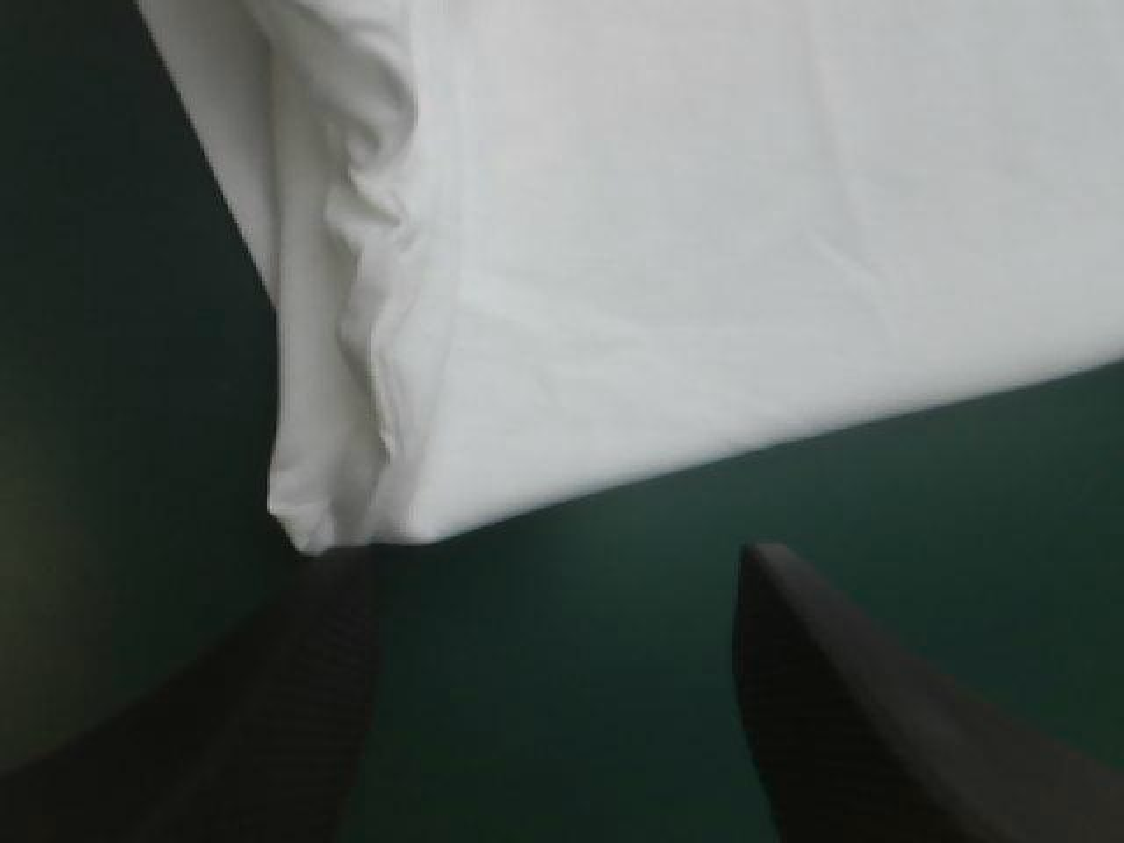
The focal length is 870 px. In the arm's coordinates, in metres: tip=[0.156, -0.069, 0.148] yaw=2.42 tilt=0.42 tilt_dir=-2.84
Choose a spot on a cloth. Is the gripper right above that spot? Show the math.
Cloth: at (580, 246)
Where the gripper would land: (483, 518)
Error right in the image: about 0.024 m
Error up in the image: about 0.061 m
Image right, in the arm's axes = (cos(yaw), sin(yaw)) = (cos(2.42), sin(2.42)) = (-0.751, 0.661)
Image up, in the arm's axes = (-sin(yaw), cos(yaw)) = (-0.661, -0.751)
Move = error right * image right + error up * image up = 0.024 * (-0.751, 0.661) + 0.061 * (-0.661, -0.751) = (-0.058, -0.030) m
Target = tip + move = (0.156, -0.069) + (-0.058, -0.030) = (0.098, -0.099) m
Distance to move = sqrt((-0.058)^2 + (-0.030)^2) = 0.065 m
Lined up (within 0.02 m)? 0.065 >= 0.02, so no
